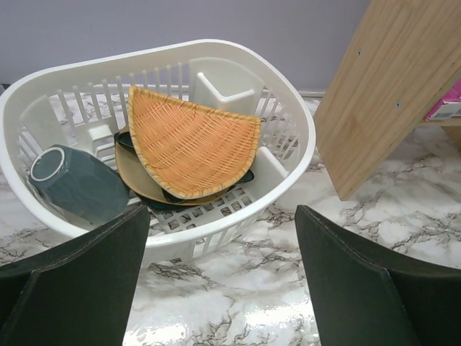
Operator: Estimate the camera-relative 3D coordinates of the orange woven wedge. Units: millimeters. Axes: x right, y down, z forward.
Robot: (-61, -47, 474)
